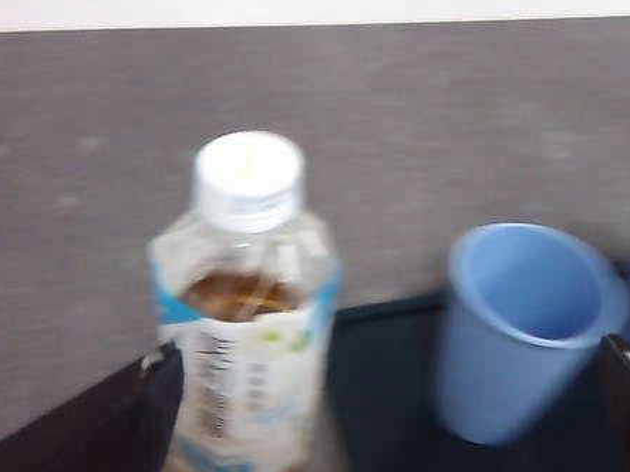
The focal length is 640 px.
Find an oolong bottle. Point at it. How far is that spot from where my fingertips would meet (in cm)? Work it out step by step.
Where the fingertips would meet: pixel (398, 358), depth ≈ 12.3 cm
Oolong bottle: pixel (245, 266), depth ≈ 20.8 cm
Ahead = object depth − fingertip depth = 20.8 − 12.3 = 8.5 cm
Right of the fingertips ≈ -4.9 cm
Down from the fingertips ≈ -0.9 cm
Distance = √(ahead² + right² + down²) = √(8.5² + (-4.9)² + (-0.9)²) = 9.9 cm
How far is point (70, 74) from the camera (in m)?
0.594
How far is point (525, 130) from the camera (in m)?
0.644
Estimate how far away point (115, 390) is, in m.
0.101
